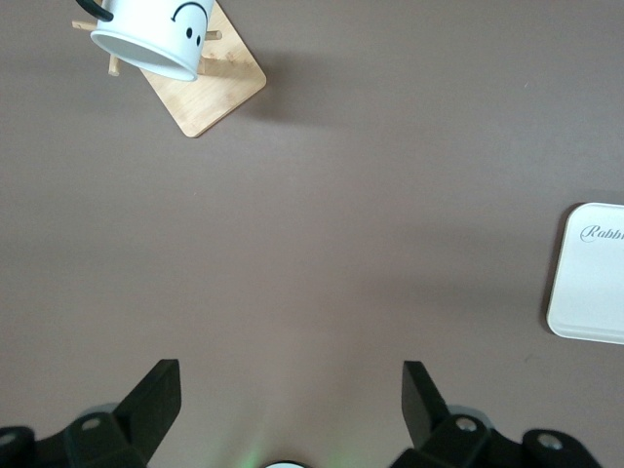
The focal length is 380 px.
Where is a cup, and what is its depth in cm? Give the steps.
Position in the image: (157, 36)
Opposite edges: (93, 40), (204, 40)
Size in the image = 204 - 93 = 111 px
True size ≈ 9.5 cm
Depth = focal length · true size / size in the image = 380 · 9.5 / 111 = 32.5 cm
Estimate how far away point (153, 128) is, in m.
0.62
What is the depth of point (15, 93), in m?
0.63
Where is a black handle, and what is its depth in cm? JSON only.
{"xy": [107, 17], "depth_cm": 30.7}
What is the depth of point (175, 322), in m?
0.68
